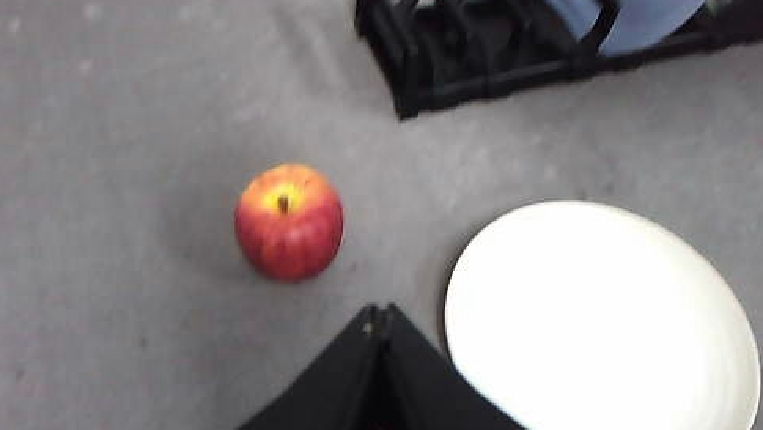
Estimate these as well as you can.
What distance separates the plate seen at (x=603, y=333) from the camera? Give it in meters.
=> 0.482 m.
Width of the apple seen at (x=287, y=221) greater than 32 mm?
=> Yes.
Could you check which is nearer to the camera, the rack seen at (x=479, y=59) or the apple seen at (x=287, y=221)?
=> The apple.
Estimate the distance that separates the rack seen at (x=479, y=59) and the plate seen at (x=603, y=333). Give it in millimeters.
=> 249 mm.
